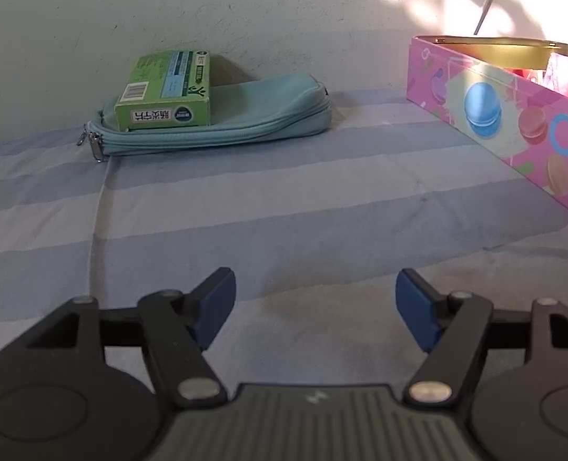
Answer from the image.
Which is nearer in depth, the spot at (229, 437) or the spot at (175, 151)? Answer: the spot at (229, 437)
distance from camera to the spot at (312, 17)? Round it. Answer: around 15 inches
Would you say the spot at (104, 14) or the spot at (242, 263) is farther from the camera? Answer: the spot at (104, 14)
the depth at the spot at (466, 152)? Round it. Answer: around 11 inches
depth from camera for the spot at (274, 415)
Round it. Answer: around 2 inches
